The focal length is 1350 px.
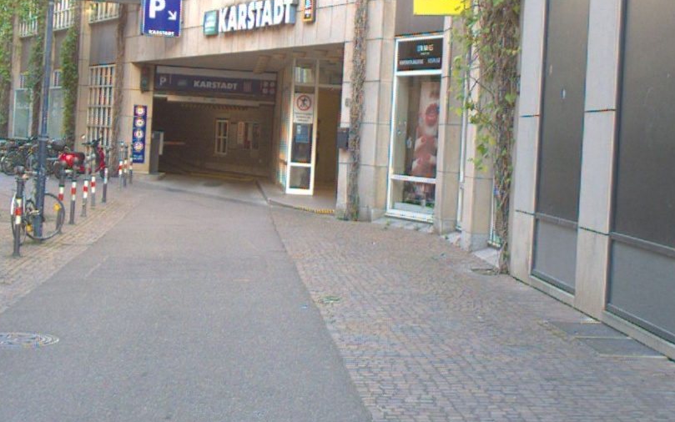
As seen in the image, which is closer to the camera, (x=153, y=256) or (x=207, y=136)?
(x=153, y=256)

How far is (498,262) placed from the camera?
56.7 ft

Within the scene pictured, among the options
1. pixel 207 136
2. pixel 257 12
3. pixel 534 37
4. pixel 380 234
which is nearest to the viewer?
pixel 534 37

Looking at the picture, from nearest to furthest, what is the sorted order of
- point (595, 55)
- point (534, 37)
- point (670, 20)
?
point (670, 20) < point (595, 55) < point (534, 37)

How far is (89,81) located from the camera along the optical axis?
1720 inches

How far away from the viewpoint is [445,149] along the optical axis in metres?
22.2

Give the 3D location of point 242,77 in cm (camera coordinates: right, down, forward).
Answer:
(-278, -370, 3922)

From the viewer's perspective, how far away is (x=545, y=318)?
1183 cm

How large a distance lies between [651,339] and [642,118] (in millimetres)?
1696

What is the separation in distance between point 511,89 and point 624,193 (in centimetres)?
486

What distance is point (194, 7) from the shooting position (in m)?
34.1

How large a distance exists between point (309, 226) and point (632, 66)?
39.5 feet

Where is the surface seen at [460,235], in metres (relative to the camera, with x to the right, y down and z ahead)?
(1.92, 0.36, 21.44)

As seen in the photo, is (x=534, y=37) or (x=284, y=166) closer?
(x=534, y=37)

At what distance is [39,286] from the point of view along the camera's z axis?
13.8 metres

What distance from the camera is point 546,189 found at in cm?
1457

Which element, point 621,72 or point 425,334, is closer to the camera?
point 425,334

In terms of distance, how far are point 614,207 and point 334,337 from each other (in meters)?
2.82

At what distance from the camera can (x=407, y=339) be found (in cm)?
1040

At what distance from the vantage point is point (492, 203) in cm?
1920

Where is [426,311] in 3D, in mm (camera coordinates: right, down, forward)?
(772, 834, 11926)

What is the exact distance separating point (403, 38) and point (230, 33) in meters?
8.00

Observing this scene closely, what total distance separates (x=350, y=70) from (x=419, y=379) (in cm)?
1753
